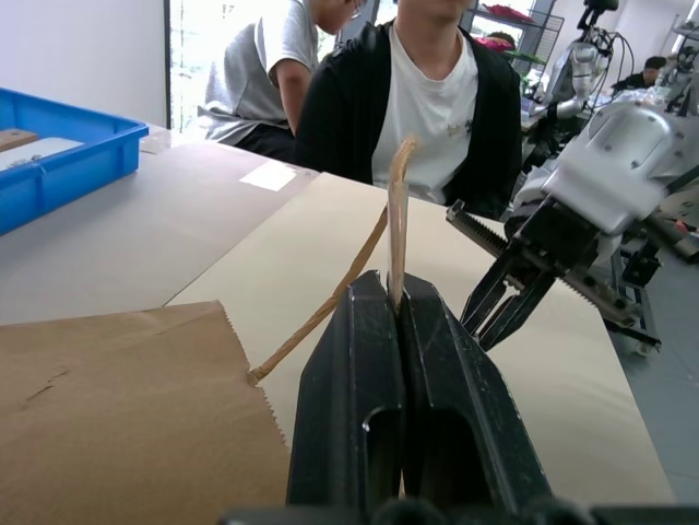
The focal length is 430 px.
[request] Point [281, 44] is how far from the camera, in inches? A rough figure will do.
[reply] ~46 inches
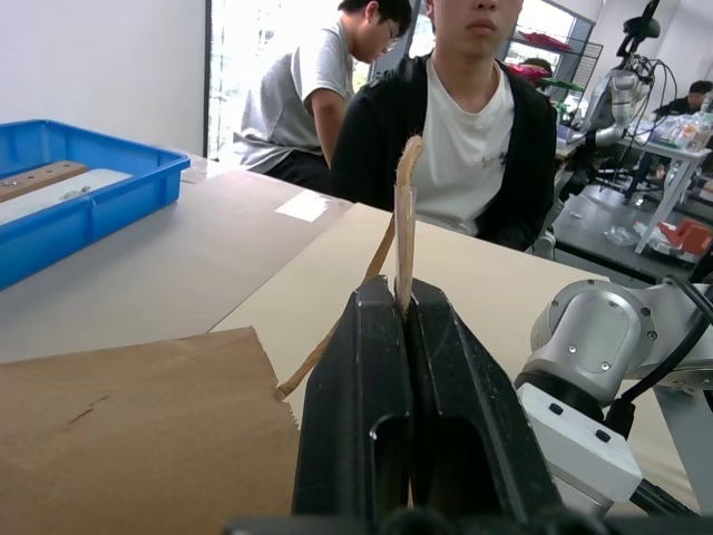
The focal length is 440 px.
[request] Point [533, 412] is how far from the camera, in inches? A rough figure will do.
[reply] ~7 inches
